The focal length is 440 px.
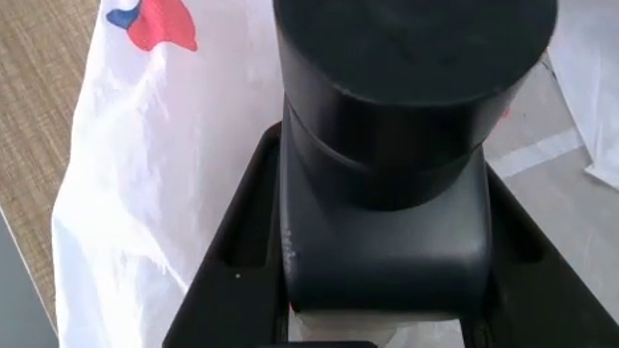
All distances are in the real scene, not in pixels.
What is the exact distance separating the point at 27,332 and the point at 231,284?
123 mm

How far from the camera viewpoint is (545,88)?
0.184 m

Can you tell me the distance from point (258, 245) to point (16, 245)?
0.411 ft

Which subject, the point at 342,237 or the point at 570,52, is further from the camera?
the point at 570,52

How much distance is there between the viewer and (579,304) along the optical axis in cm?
7.2

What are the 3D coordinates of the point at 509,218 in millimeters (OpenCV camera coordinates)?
(42, 9, 90)

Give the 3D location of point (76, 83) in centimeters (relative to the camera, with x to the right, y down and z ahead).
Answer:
(-10.0, -3.9, 18.5)

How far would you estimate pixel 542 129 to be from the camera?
7.01 inches

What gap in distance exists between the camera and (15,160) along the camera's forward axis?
0.570ft

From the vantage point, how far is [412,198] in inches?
2.79

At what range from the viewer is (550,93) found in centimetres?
18.3

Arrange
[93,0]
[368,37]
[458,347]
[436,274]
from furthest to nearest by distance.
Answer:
[93,0] → [458,347] → [436,274] → [368,37]

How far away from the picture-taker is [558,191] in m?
0.170

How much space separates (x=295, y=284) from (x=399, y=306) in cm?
1.9

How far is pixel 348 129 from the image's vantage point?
53mm

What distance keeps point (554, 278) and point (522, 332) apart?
0.015m

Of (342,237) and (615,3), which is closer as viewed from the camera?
(342,237)
